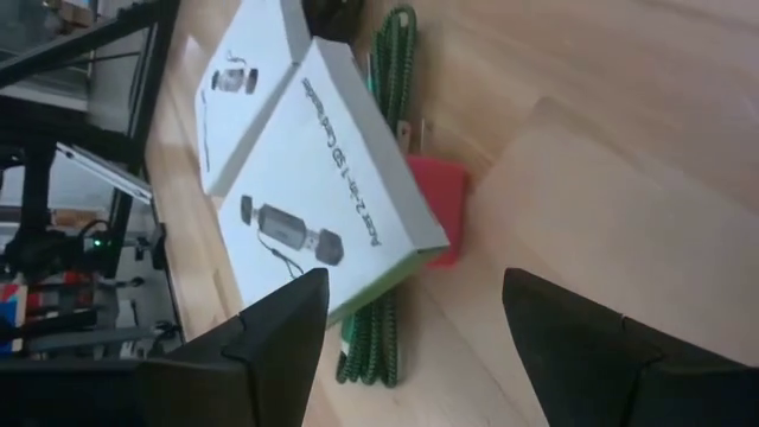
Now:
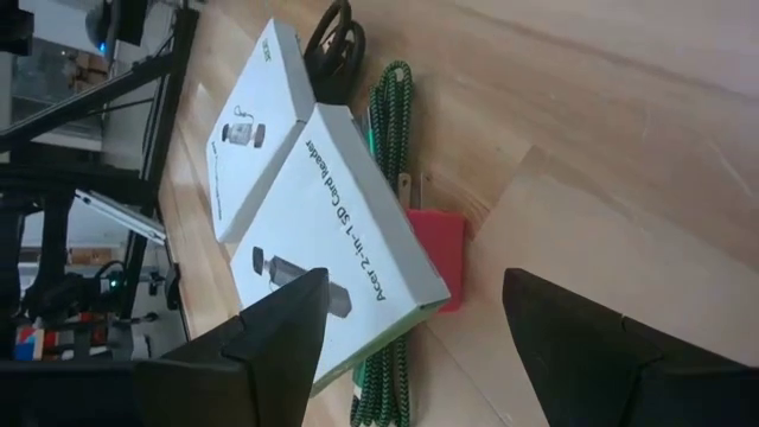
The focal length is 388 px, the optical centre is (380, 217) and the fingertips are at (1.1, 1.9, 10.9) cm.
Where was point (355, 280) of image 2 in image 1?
[349, 227]
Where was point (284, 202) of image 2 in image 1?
[276, 147]
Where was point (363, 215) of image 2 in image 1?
[360, 155]
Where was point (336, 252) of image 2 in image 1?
[330, 197]
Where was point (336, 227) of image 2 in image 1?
[330, 170]
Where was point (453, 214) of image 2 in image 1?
[454, 164]
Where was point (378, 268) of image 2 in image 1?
[374, 212]
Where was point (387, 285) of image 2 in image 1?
[383, 229]
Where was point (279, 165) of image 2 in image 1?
[271, 110]
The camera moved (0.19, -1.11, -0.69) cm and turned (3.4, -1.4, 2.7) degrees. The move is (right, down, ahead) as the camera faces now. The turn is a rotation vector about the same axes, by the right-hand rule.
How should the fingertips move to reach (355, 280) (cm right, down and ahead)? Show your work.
In image 1: (349, 227)
Lens distortion: small
Without the rotation = (349, 227) rotated by (-3.4, 1.4, -2.7) degrees = (359, 251)
Disparity in y = 251 - 280 = -29 px
Pixels from centre = 251 - 217 = 34 px
Depth = (focal length * move down - pixels from centre * move ahead) / disparity = (388 * (-1.11) - 34 * (-0.69)) / (-29) = (-430.68 - (-23.46)) / (-29) = -407.22 / (-29) = 14.0 cm
Right of the camera = (x - centre x) * depth / focal length = (355 - 380) * 14.0 / 388 = -0.9 cm
Down from the camera = (y - centre y) * depth / focal length = (280 - 217) * 14.0 / 388 = 2.3 cm
Offset = (right, down, depth) - fingertips = (-0.9, 2.3, 14.0) - (1.1, 1.9, 10.9) = (-2.0, 0.4, 3.1) cm
Between the fingers? no
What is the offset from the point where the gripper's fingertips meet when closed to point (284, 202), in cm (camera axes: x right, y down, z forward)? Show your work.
In image 1: (276, 147)
Lens distortion: small
Without the rotation = (276, 147) rotated by (-3.4, 1.4, -2.7) degrees = (284, 176)
Disparity in y = 176 - 202 = -26 px
Pixels from centre = 176 - 217 = -41 px
Depth = (focal length * move down - pixels from centre * move ahead) / disparity = (388 * (-1.11) - (-41) * (-0.69)) / (-26) = (-430.68 - 28.29) / (-26) = -458.97 / (-26) = 17.7 cm
Right of the camera = (x - centre x) * depth / focal length = (284 - 380) * 17.7 / 388 = -4.4 cm
Down from the camera = (y - centre y) * depth / focal length = (202 - 217) * 17.7 / 388 = -0.7 cm
Offset = (right, down, depth) - fingertips = (-4.4, -0.7, 17.7) - (1.1, 1.9, 10.9) = (-5.5, -2.6, 6.8) cm
Between the fingers? no
